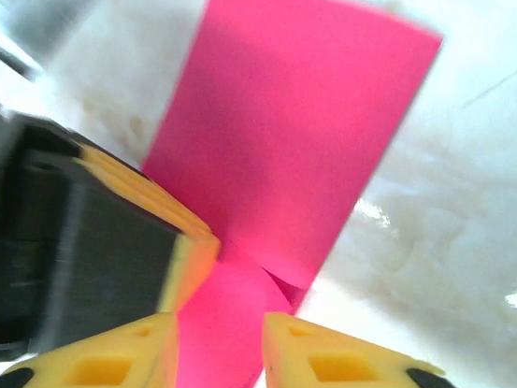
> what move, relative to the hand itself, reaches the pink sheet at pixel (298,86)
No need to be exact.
Right: 30 mm / up: 47 mm / forward: 76 mm
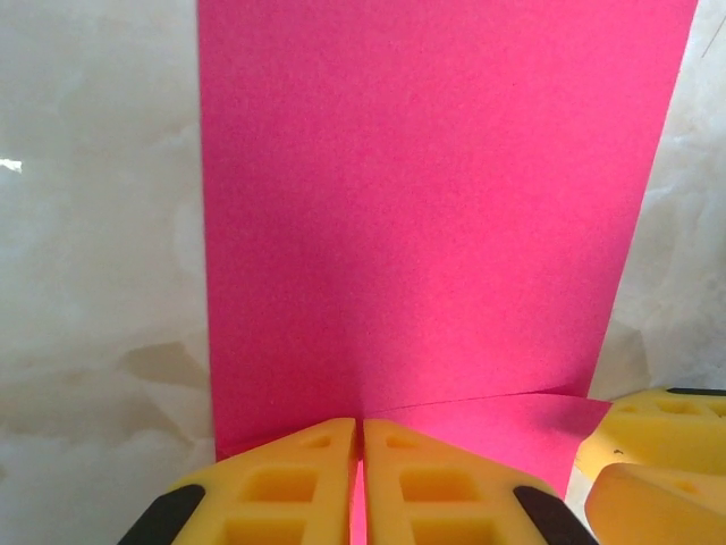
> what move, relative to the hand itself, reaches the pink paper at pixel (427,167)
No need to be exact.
Right: 12 mm / up: 54 mm / forward: 13 mm
